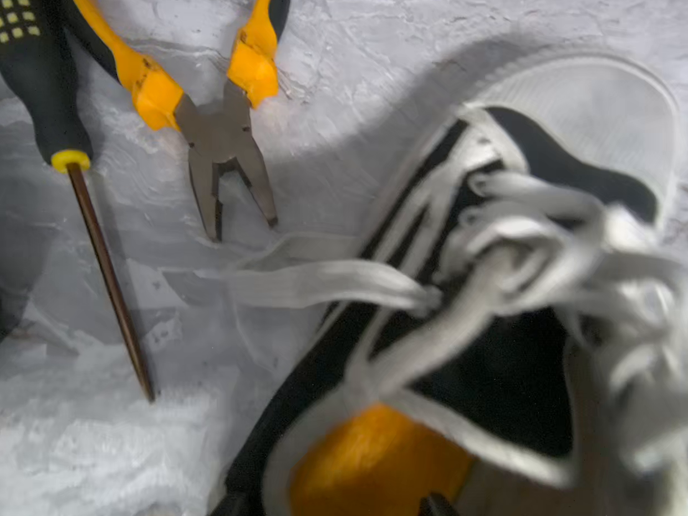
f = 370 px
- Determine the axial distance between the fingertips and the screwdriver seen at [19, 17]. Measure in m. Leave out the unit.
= 0.11
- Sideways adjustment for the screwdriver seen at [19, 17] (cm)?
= left 12
